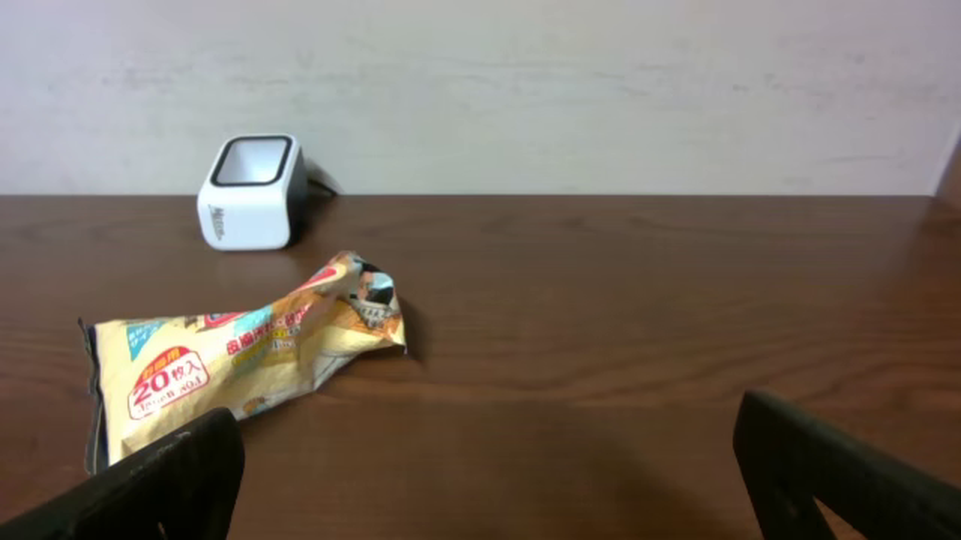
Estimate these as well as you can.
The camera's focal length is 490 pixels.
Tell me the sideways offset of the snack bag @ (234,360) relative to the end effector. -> Close to 13.6 cm to the left.
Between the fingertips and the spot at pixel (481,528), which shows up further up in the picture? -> In the picture, the fingertips appear further up.
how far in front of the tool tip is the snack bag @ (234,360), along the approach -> The snack bag @ (234,360): 15.2 cm.
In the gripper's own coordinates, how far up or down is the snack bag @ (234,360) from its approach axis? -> It's 8.8 cm down.
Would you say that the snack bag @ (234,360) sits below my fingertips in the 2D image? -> No.
